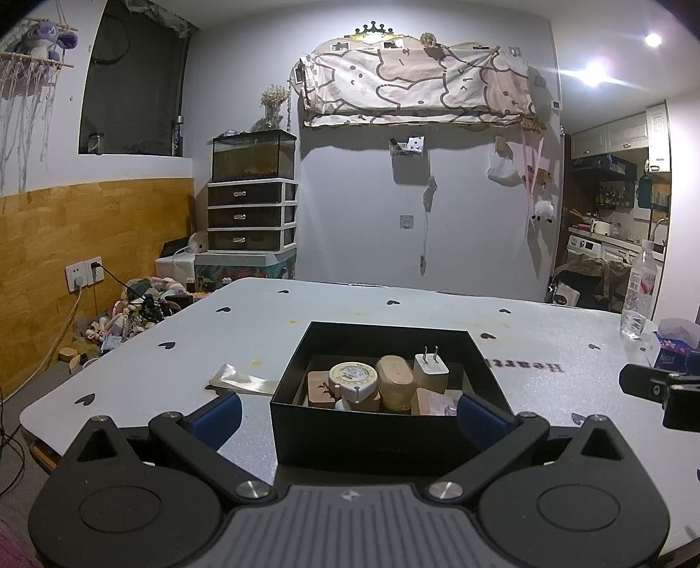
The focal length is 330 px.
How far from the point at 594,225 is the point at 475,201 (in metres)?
1.935

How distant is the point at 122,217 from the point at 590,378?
1.392 meters

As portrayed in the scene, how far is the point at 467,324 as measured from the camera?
0.573m

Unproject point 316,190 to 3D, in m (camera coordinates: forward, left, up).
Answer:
(1.264, 0.135, 0.526)

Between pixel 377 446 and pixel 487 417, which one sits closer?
pixel 487 417

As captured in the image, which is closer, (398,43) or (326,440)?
(326,440)

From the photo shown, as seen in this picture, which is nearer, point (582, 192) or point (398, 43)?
point (398, 43)

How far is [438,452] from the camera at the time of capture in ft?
0.767

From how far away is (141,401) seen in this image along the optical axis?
11.96 inches

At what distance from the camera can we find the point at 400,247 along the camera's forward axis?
1283 millimetres

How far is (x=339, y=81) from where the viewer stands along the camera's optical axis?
1.045m

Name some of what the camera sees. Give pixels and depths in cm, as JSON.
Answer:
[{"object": "white table", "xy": [350, 313], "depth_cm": 60.5}, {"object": "white plug", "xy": [432, 366], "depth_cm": 32.5}, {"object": "tan case", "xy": [395, 375], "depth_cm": 32.8}, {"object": "flat shiny strip", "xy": [243, 382], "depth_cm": 36.1}, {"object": "black box", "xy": [388, 430], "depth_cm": 23.0}, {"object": "round white tape measure", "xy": [354, 379], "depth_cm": 32.1}]

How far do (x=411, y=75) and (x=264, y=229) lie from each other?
837 mm

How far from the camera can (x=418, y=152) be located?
1103mm

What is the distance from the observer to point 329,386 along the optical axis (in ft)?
1.077

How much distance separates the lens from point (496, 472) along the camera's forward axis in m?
0.063

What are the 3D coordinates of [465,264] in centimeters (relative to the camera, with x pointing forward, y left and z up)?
(124.7, -46.7, 22.1)

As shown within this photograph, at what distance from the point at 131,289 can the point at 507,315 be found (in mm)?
1082
